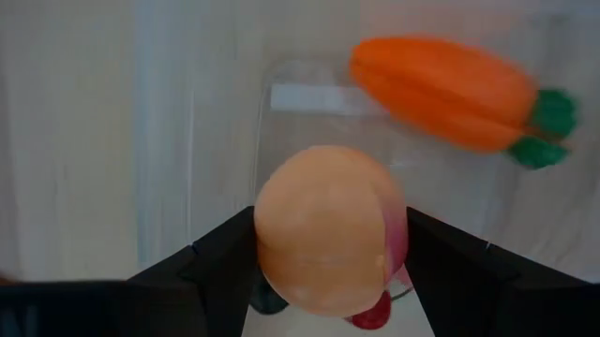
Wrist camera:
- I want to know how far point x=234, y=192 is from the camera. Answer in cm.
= 15.0
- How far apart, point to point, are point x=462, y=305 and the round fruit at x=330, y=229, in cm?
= 3.5
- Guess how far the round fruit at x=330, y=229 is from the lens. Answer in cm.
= 8.0
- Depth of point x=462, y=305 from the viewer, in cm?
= 7.0
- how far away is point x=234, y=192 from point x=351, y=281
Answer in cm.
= 8.3
